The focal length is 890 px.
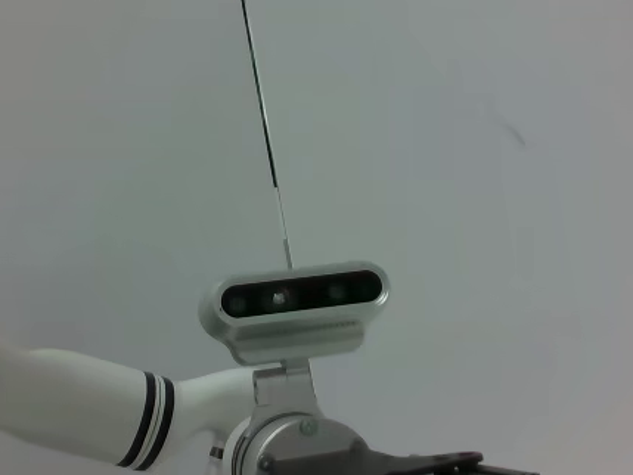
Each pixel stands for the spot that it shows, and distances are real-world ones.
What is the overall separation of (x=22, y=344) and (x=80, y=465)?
116mm

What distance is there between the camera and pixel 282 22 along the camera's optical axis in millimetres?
827

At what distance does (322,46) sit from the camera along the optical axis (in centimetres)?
83.0

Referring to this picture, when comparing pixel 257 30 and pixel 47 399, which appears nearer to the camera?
pixel 47 399

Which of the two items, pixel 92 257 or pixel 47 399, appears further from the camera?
pixel 92 257

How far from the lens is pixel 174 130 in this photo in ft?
2.64

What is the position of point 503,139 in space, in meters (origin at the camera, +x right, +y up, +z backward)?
(0.173, 0.091, -0.842)

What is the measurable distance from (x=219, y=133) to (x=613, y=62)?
0.38 meters

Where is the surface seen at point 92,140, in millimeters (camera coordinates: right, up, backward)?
(-201, 87, -795)

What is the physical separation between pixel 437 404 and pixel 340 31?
353 millimetres

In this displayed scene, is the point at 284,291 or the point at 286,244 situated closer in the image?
the point at 284,291

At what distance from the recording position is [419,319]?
2.680 feet

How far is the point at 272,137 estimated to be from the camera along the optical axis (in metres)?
0.82

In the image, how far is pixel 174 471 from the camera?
778mm

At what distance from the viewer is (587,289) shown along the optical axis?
0.84 meters

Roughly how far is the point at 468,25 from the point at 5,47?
42.3 cm

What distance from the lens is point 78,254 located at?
78.4 centimetres

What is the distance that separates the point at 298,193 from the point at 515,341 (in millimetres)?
239

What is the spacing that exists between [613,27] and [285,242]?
0.37m

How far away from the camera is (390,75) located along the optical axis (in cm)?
83.5

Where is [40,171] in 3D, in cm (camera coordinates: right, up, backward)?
(-24.5, 5.8, -78.7)
